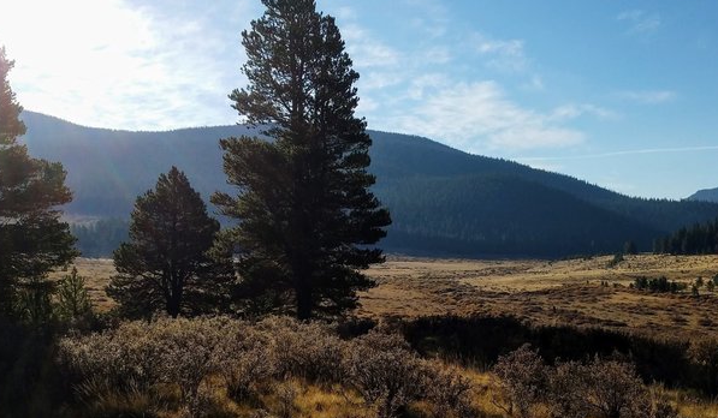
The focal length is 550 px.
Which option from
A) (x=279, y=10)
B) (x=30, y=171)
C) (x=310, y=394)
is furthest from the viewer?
(x=279, y=10)

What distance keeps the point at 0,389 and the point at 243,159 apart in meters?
13.8

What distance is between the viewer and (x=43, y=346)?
1119cm

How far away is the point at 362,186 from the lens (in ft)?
74.6

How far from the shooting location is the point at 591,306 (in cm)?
5910

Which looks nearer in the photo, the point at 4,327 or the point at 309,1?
the point at 4,327

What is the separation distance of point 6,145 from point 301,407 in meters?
15.8

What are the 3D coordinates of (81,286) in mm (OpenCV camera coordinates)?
(-13194, 3652, 26792)

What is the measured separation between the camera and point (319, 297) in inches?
911

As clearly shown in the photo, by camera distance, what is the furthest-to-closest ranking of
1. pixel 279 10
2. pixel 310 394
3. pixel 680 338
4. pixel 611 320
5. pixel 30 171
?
pixel 611 320 > pixel 279 10 > pixel 30 171 > pixel 680 338 > pixel 310 394

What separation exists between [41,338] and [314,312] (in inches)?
470

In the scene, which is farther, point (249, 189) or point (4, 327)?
point (249, 189)

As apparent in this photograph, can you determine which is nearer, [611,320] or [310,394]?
[310,394]

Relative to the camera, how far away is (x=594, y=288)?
77626 mm

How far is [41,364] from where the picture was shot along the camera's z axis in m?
10.2

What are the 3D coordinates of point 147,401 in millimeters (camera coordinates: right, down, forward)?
(-3025, 2749, 8124)

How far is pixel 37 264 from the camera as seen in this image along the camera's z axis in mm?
18792

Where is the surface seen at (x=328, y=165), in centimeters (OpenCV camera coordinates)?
(-123, -182, 2270)

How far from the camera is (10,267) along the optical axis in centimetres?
1797

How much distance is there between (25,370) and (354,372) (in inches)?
233

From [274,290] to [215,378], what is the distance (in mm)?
13596

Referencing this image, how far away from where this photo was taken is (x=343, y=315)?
22819mm

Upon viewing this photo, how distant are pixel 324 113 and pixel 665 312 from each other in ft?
155
